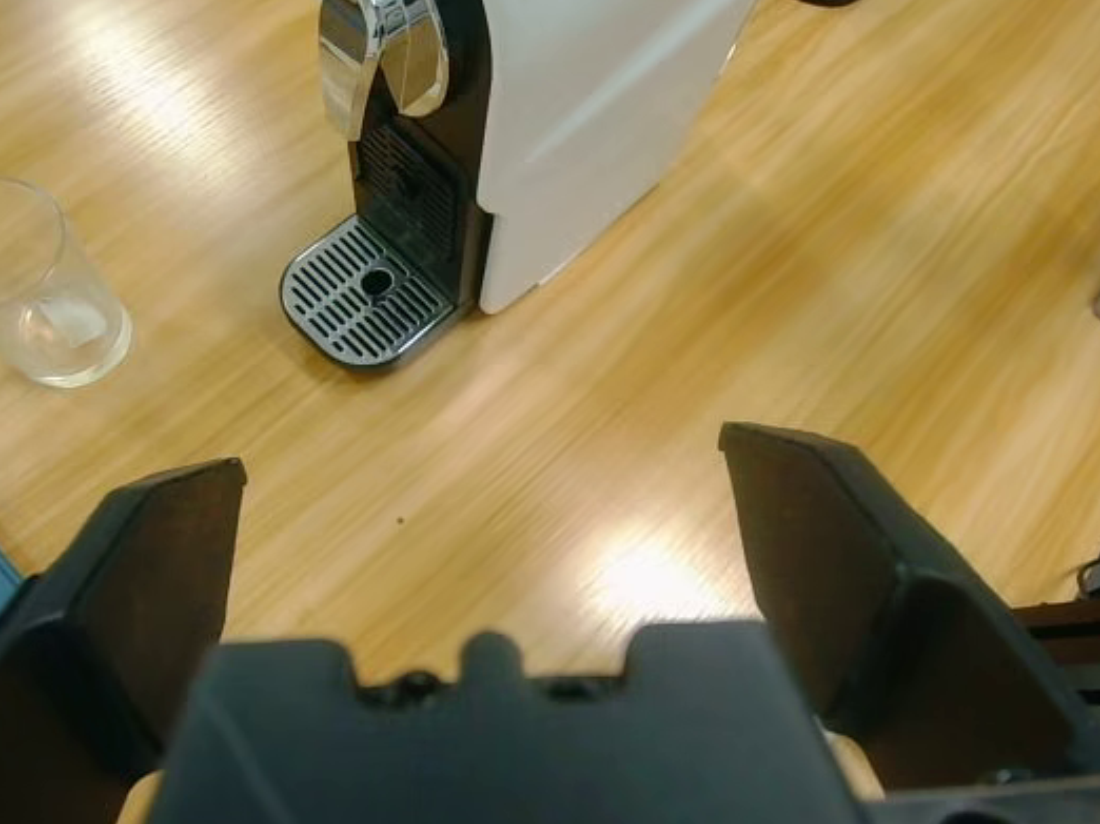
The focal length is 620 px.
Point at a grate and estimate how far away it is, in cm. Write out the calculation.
Pixel: (352, 296)
Edge pixels: (304, 251), (412, 349)
Span in pixels = sqrt((412 - 304)**2 + (349 - 251)**2) = 146 px
Real span ~ 8.4 cm
Distance = focal length * real span / span in pixels = 620 * 8.4 / 146 = 35.7 cm
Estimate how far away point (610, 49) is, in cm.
25.0
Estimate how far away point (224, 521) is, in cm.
11.4
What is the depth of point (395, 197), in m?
0.326
